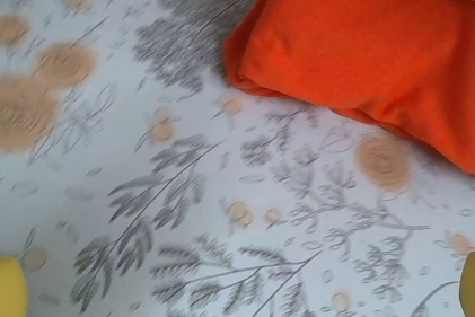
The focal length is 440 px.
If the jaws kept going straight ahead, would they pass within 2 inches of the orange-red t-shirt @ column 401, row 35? no
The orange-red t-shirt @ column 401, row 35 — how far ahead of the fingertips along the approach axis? 17.9 centimeters
